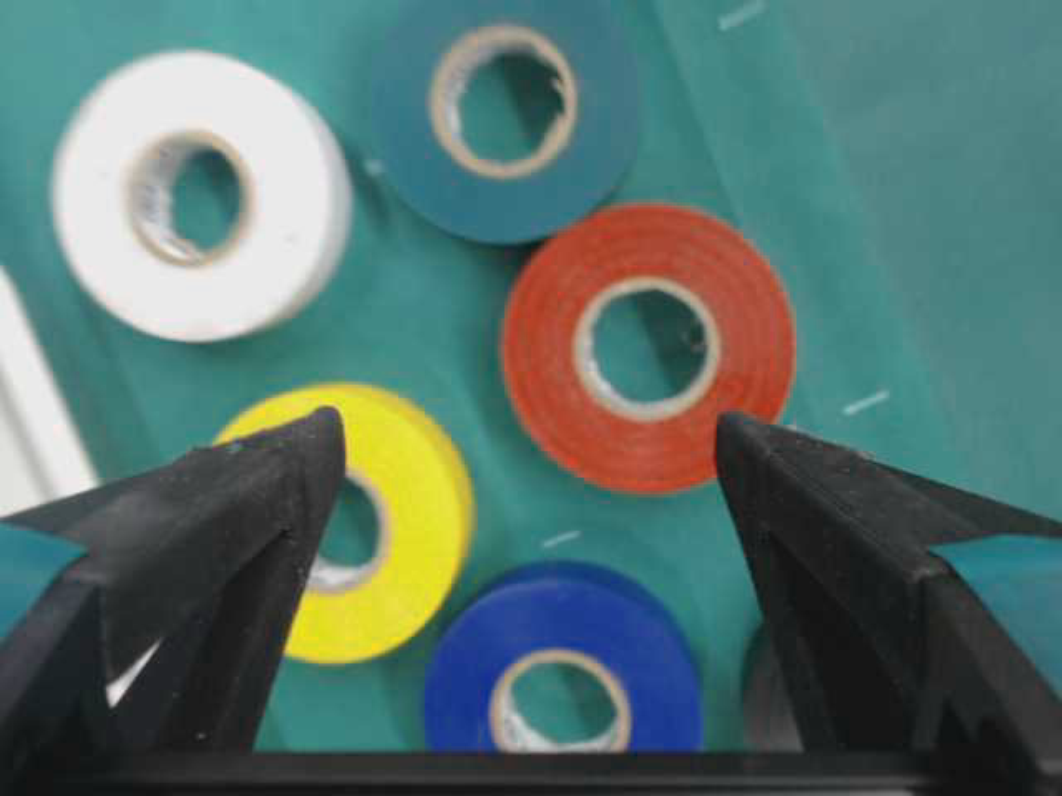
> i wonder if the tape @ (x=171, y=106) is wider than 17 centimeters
nope
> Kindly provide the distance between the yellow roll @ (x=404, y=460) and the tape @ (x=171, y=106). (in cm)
My estimate is 11.4 centimeters.
